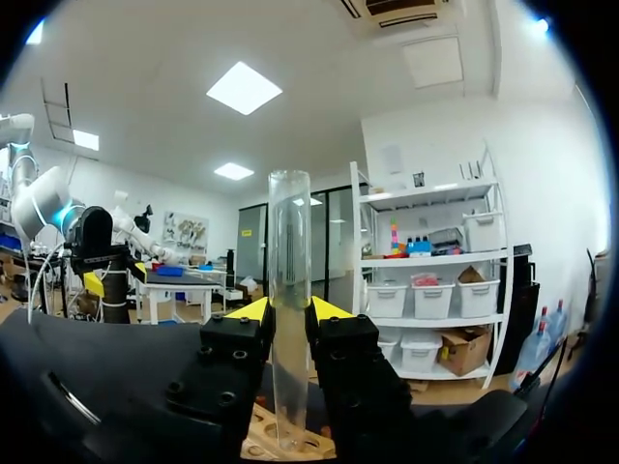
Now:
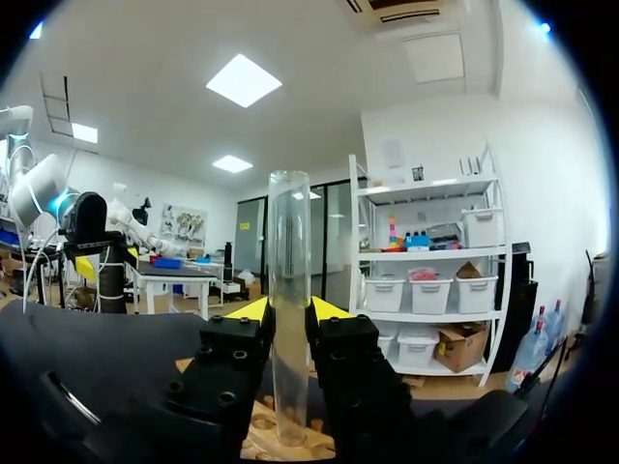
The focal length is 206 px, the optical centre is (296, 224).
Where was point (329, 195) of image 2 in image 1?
[330, 201]
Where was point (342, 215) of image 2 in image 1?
[344, 220]
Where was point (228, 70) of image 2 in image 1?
[228, 77]
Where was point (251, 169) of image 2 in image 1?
[253, 176]
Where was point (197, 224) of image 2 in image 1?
[199, 231]
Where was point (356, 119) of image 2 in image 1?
[356, 125]
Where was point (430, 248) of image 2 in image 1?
[432, 254]
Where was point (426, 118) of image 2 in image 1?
[425, 123]
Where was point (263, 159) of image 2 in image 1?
[264, 165]
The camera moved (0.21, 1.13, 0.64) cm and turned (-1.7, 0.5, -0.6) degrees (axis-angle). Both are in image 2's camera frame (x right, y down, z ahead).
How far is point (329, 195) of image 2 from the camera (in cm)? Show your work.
Match in image 1: (330, 201)
Lens distortion: small
Corrected for the turn = (330, 201) rotated by (1.7, -0.5, 0.6) degrees = (329, 195)
Disparity in x = 329 − 329 = 0 px, too small to triangulate
Estimated depth ≈ 372.2 cm
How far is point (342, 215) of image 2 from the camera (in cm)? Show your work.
Match in image 1: (344, 220)
Lens distortion: small
Corrected for the turn = (344, 220) rotated by (1.7, -0.5, 0.6) degrees = (342, 214)
Disparity in y = 214 − 215 = -1 px, too small to triangulate
Estimated depth ≈ 348.7 cm
